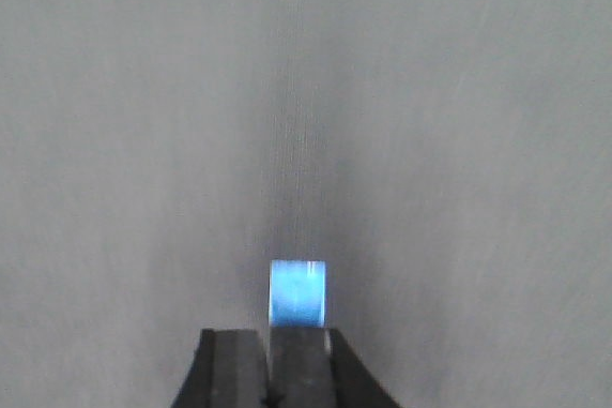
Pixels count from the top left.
A grasp on the light blue block requires a jaw opening of about 12 millimeters.
